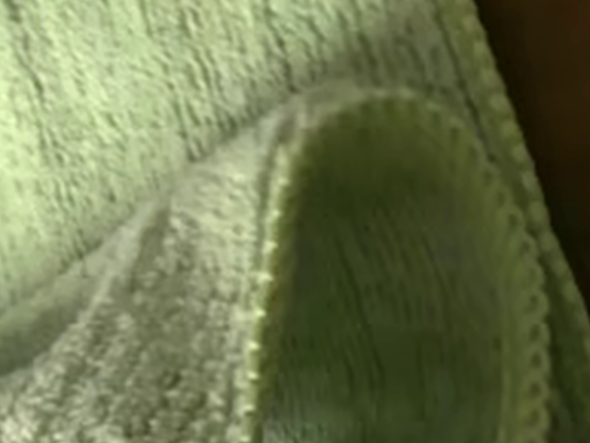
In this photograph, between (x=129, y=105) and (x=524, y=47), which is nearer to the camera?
(x=524, y=47)

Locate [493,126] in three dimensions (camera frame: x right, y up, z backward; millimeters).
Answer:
(21, 10, -107)

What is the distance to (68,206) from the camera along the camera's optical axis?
18.3 centimetres

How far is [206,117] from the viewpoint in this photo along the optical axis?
5.78 inches

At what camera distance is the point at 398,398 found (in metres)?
0.116

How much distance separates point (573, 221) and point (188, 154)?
6.5cm

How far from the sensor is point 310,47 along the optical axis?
0.423ft

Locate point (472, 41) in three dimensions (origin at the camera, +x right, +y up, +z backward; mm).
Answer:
(19, 19, -109)

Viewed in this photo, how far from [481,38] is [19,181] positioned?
117mm

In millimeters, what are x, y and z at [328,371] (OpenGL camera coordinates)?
(4, -19, -124)

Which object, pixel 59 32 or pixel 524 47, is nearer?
pixel 524 47

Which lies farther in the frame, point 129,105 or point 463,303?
point 129,105

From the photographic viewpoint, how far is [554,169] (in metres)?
0.107

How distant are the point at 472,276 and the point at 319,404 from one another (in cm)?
3.0

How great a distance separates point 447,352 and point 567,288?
15 millimetres

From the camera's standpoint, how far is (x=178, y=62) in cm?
15.1

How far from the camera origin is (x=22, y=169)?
0.642ft

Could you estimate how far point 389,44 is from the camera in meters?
0.118

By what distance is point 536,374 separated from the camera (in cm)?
10.1
